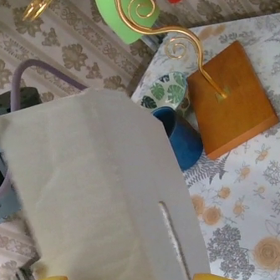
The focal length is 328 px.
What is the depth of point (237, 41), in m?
0.60
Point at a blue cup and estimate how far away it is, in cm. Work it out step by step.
Position in the image: (185, 142)
Endpoints: (167, 106), (195, 162)
Size in pixels = √((195 − 167)² + (162 − 106)²) = 63 px
Physical size ≈ 10.6 cm
Depth = focal length × physical size ÷ size in pixels = 328 × 10.6 ÷ 63 = 55.2 cm
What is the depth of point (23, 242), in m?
0.85
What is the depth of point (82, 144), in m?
0.10
